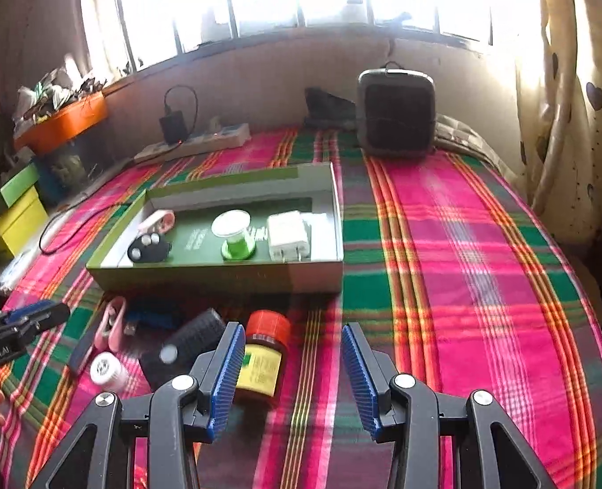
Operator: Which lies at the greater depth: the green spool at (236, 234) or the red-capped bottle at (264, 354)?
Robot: Between the red-capped bottle at (264, 354) and the green spool at (236, 234), the one that lies farther from the camera is the green spool.
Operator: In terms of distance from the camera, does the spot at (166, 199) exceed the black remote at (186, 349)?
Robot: yep
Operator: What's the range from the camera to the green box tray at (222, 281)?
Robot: The green box tray at (222, 281) appears at a camera distance of 198 millimetres.
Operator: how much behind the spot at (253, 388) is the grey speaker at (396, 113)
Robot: The grey speaker at (396, 113) is more remote from the camera than the spot at (253, 388) by 208 millimetres.
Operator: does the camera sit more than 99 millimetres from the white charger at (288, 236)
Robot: yep
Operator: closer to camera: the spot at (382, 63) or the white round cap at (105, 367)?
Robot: From the camera's viewpoint, the closer of the spot at (382, 63) and the white round cap at (105, 367) is the white round cap at (105, 367).
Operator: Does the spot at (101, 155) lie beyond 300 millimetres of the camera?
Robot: yep
